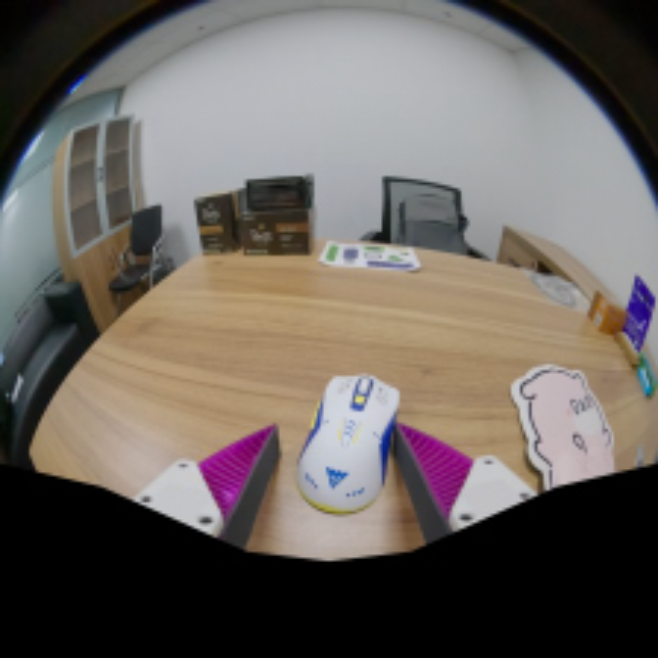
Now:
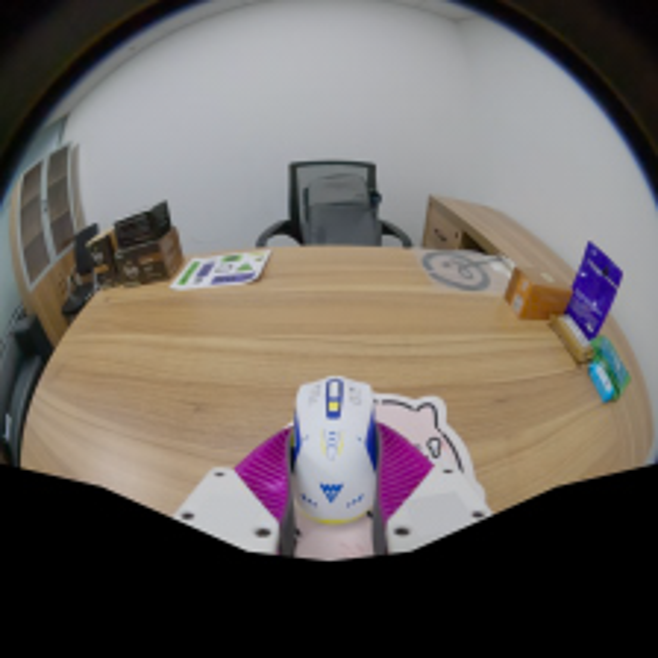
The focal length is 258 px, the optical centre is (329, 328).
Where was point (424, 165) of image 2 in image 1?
[496, 197]
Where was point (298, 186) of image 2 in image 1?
[391, 200]
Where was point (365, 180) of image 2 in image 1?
[454, 204]
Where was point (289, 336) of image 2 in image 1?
[474, 318]
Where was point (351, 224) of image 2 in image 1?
[442, 243]
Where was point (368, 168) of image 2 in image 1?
[455, 194]
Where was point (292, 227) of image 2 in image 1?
[384, 238]
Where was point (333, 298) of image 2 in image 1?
[489, 295]
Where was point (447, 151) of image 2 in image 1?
[517, 185]
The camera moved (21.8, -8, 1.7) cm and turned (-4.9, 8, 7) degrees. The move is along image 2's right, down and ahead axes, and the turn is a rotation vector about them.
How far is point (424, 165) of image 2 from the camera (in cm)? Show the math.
In image 1: (496, 197)
Lens distortion: too large to triangulate
Estimated depth ≈ 130.9 cm
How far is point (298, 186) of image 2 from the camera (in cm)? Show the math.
In image 1: (391, 200)
Lens distortion: too large to triangulate
Estimated depth ≈ 110.0 cm
